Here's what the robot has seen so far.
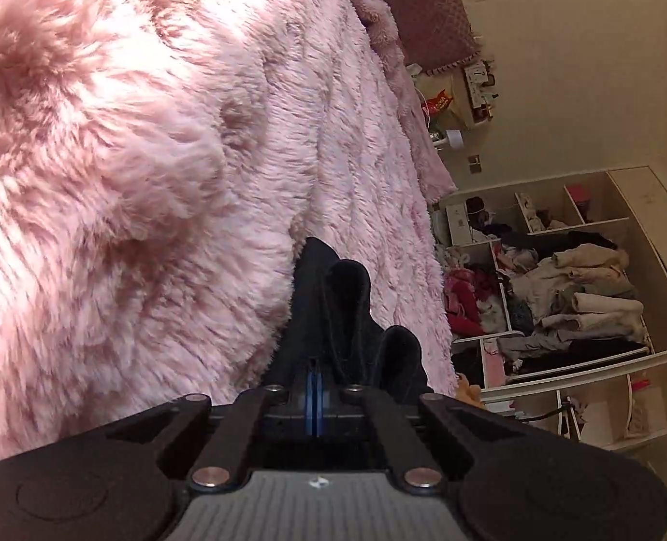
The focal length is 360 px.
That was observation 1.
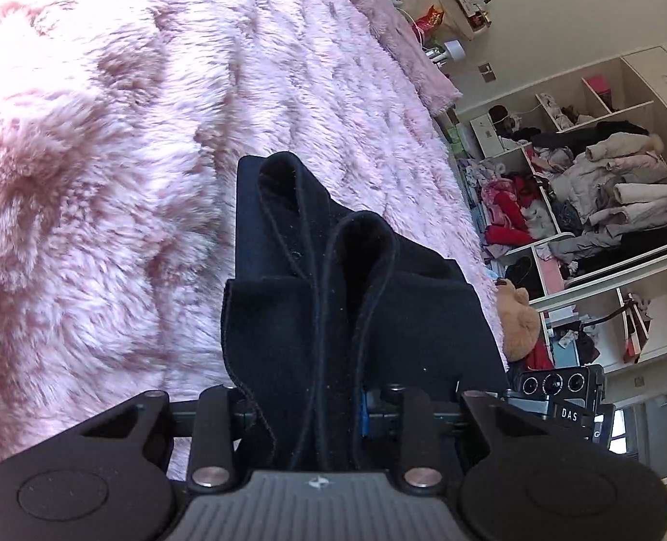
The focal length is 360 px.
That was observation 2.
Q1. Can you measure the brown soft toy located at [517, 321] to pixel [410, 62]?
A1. Approx. 0.66 m

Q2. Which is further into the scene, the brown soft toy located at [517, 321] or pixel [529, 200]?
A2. Pixel [529, 200]

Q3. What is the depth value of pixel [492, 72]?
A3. Approx. 2.24 m

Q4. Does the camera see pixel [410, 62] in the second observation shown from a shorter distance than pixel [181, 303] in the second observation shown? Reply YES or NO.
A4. NO

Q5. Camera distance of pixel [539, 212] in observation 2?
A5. Approx. 2.03 m

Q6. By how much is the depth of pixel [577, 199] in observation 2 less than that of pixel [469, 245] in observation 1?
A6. 0.74 m

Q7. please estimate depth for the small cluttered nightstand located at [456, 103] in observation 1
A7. Approx. 1.95 m

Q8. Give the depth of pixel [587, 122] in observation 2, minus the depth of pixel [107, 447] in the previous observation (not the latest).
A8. 1.94 m

